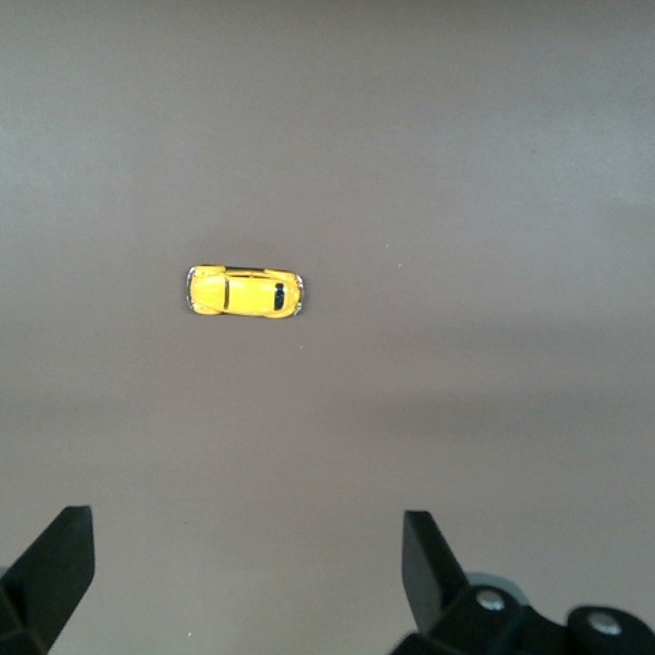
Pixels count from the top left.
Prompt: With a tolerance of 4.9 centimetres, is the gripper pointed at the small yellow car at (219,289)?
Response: no

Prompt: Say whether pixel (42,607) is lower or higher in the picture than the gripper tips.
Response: lower

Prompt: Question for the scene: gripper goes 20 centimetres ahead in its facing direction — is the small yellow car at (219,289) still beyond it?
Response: yes

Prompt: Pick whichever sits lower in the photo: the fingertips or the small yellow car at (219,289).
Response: the fingertips

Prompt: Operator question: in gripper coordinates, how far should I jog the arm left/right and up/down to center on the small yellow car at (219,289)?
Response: left: 5.0 centimetres, then up: 5.8 centimetres

